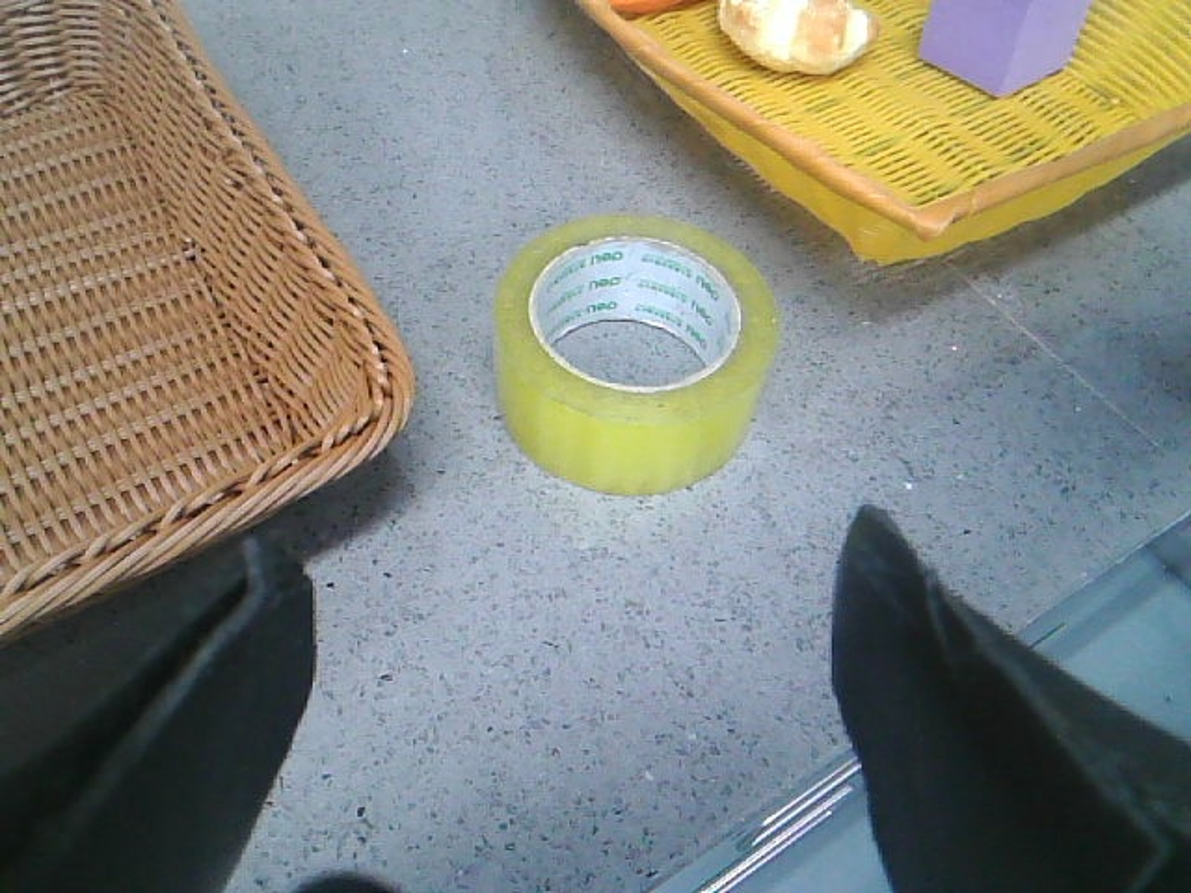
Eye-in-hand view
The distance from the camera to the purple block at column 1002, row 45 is 49.0 centimeters.
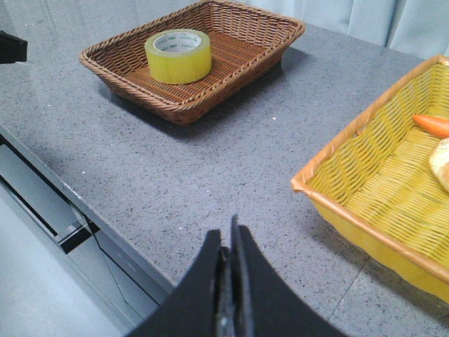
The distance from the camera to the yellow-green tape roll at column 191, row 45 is 61.7 centimeters.
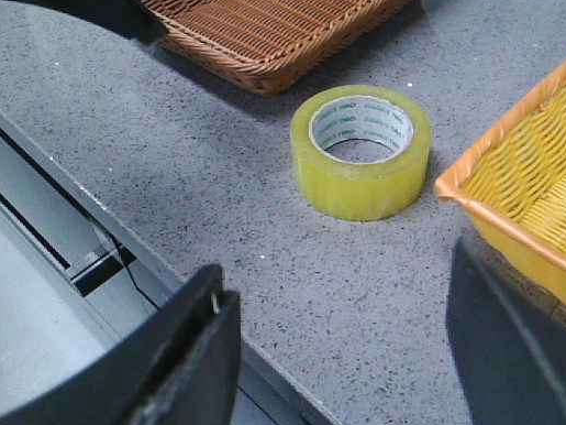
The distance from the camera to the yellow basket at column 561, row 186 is 42.4 centimeters.
